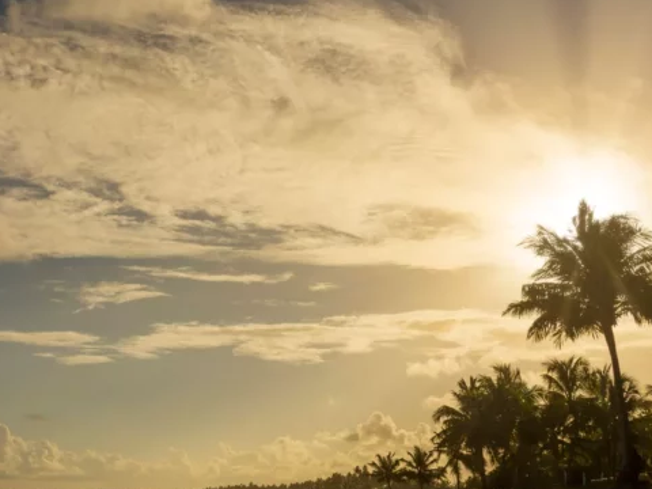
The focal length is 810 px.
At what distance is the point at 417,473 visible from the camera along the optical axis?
75.6 metres

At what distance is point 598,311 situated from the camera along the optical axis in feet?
126

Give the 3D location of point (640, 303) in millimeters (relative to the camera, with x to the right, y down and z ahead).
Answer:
(14894, 2861, 38423)

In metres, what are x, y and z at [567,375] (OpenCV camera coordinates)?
(17.51, 9.61, 58.44)

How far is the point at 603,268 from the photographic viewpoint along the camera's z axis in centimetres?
3834

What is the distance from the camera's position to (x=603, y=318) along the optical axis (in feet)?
125

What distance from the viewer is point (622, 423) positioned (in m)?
36.1

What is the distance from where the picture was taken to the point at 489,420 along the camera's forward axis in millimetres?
56880

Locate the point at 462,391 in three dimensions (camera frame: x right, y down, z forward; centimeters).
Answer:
(1048, 1140, 6154)

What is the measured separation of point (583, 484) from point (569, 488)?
1.97 meters

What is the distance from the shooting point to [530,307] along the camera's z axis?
134ft

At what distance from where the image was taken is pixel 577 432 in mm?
55221

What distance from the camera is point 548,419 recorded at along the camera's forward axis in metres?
55.5

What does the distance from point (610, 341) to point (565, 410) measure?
19.0 m
